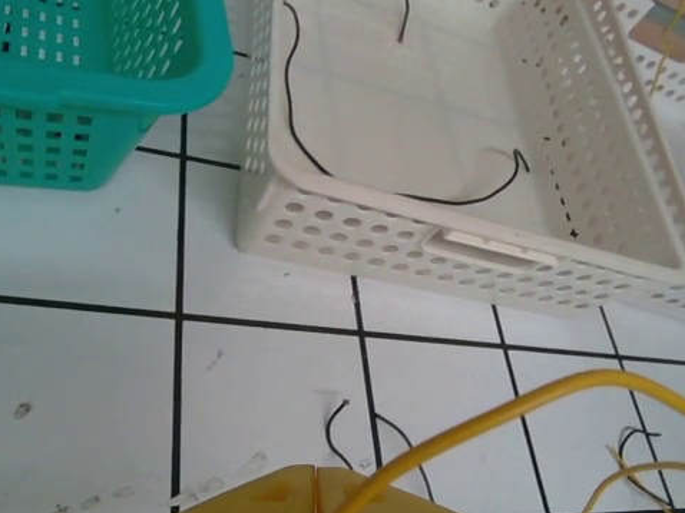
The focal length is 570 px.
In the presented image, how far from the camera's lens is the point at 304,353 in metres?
0.29

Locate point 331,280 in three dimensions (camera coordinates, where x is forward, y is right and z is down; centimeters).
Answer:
(32.0, -0.6, 1.4)

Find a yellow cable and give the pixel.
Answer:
(479, 427)

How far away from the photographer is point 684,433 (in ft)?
1.26

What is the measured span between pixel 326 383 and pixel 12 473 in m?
0.14

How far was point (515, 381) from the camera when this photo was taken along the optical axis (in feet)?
1.12

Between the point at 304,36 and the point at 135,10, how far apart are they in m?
0.15

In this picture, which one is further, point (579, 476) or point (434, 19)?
point (434, 19)

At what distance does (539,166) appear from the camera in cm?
45.7

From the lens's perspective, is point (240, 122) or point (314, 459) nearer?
point (314, 459)

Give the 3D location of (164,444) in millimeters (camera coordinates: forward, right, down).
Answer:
(234, -77, 81)

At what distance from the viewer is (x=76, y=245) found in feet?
0.86

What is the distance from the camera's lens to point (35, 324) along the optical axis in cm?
23.6

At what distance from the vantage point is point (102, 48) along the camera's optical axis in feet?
1.08

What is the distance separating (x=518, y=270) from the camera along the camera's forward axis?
0.32 m

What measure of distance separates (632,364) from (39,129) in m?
0.39

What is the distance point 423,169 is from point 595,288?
0.14 m

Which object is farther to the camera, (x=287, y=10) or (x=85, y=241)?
(x=287, y=10)
